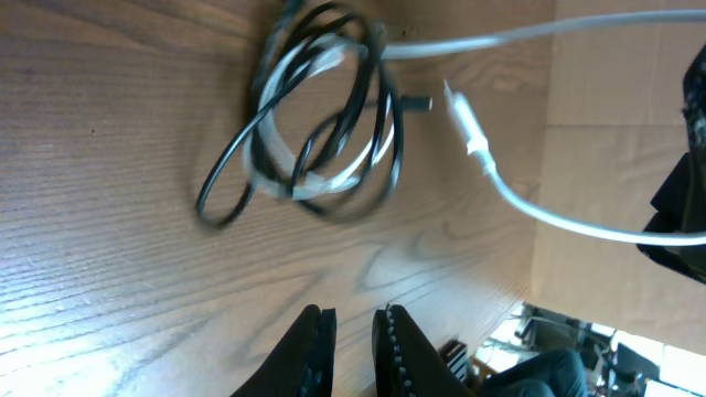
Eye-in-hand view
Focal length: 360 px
| point (153, 351) depth | 0.234 m. |
| distance from camera to point (607, 365) | 1.998 m. |
| camera distance difference point (651, 268) vs point (62, 90) | 0.482 m. |
| depth of point (244, 25) | 0.247 m. |
| which nearer point (163, 256) vs point (243, 332) | Point (163, 256). |
| Euclidean point (243, 332)–point (62, 90) | 0.199 m. |
